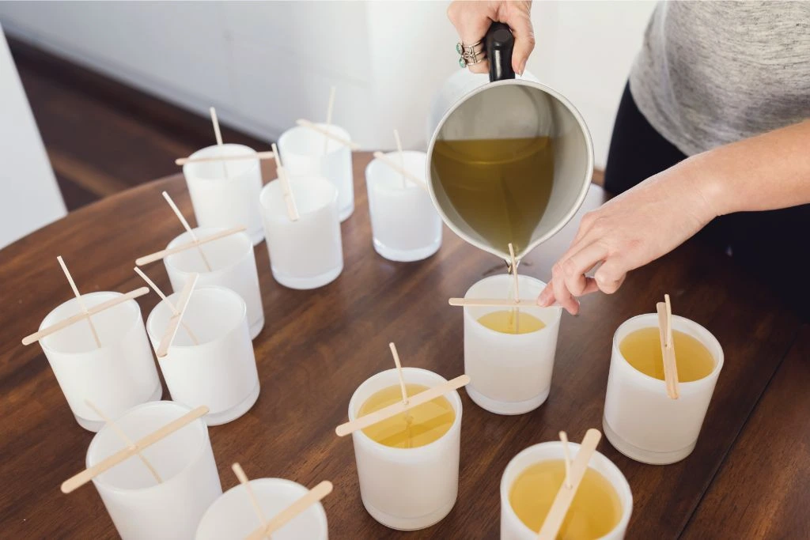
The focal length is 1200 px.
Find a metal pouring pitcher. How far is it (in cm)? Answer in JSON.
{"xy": [516, 125], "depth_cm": 94.3}
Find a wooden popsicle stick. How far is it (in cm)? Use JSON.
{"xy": [131, 449], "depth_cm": 80.7}
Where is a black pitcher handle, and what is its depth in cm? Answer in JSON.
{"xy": [500, 52], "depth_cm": 89.9}
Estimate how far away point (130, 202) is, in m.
1.17
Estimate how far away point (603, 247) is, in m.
0.86
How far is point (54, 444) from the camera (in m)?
0.91
